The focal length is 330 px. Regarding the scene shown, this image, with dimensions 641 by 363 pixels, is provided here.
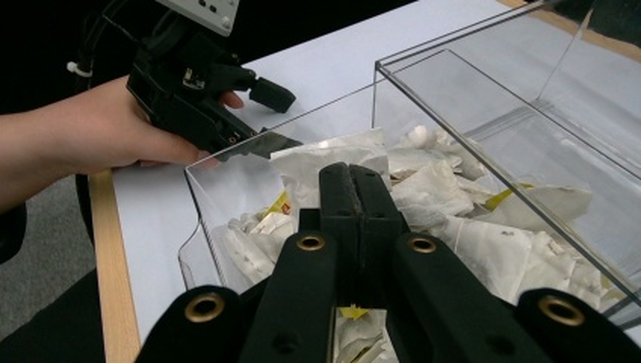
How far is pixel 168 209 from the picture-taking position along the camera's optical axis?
273 mm

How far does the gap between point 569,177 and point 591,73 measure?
0.548ft

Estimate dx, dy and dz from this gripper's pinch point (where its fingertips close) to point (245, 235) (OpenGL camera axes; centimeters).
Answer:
(-4.6, -2.0, -5.1)

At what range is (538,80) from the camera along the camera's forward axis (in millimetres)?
281

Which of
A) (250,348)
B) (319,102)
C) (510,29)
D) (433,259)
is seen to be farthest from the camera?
(319,102)

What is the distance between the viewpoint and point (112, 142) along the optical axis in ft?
0.786

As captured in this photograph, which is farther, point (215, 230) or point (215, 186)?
point (215, 186)

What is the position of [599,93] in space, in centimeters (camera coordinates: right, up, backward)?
(22.4, 7.1, -26.1)

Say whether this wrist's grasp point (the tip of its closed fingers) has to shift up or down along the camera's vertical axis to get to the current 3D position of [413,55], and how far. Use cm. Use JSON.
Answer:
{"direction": "up", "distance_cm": 7.8}

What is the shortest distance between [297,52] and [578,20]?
0.883 feet

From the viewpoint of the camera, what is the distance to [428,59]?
0.628 feet

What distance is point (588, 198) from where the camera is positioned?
142 mm

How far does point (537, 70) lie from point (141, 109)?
316 millimetres

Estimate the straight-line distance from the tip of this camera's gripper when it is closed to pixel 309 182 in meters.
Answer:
0.029

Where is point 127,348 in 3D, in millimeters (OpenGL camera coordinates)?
(-129, -112, -218)

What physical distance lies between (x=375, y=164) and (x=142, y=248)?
0.687ft

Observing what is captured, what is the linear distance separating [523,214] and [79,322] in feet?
1.026

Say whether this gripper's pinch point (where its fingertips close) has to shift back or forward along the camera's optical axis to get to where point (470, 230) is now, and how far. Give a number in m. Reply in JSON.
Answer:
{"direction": "forward", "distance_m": 0.048}

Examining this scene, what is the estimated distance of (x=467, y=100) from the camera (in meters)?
0.190

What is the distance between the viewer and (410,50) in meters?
0.185

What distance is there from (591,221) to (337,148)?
0.118 meters

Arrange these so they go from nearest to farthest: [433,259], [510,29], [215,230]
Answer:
[433,259], [215,230], [510,29]

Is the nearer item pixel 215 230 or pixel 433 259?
pixel 433 259

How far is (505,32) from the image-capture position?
211 millimetres

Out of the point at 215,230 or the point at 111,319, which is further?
the point at 111,319

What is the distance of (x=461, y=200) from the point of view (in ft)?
0.569

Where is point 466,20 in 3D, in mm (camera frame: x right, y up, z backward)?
(179, 197, -400)
